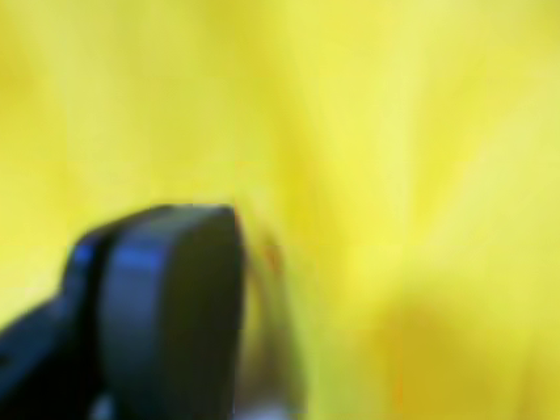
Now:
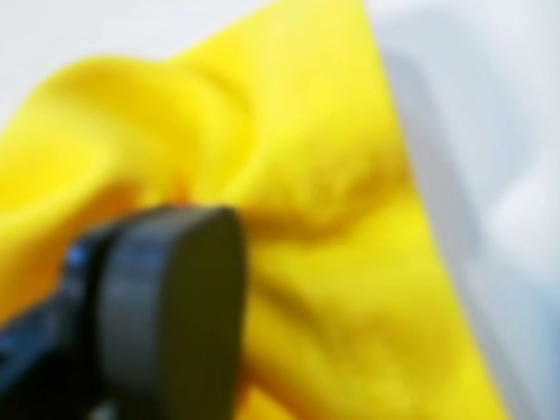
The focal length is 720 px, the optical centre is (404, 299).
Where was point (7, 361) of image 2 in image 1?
on the gripper
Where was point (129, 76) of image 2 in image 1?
out of view
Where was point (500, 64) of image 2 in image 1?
out of view
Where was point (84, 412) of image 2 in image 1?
on the gripper
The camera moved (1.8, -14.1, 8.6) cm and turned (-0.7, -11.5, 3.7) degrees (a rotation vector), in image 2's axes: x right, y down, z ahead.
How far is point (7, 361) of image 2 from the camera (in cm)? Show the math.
In image 1: it moves with the camera, so can't triangulate
Depth by eye ≈ 7.8 cm
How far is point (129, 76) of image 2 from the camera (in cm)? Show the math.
In image 1: out of view, so can't triangulate
Depth by eye ≈ 12.5 cm
